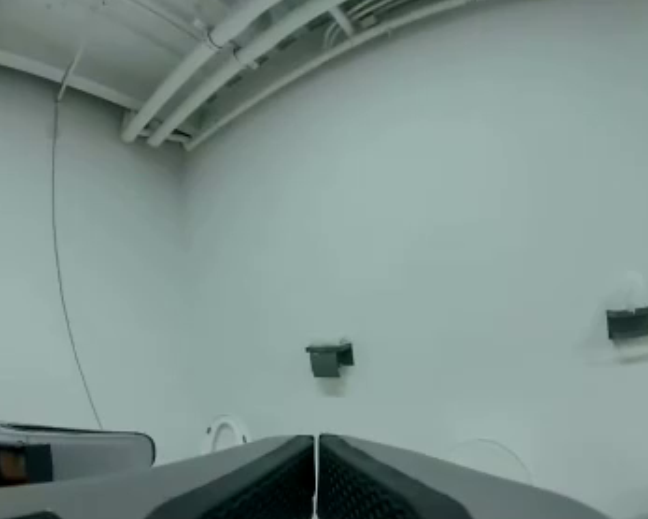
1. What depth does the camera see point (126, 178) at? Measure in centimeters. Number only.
158.4
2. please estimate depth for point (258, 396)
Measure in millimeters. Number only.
1377
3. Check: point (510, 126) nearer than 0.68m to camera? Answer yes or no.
No.
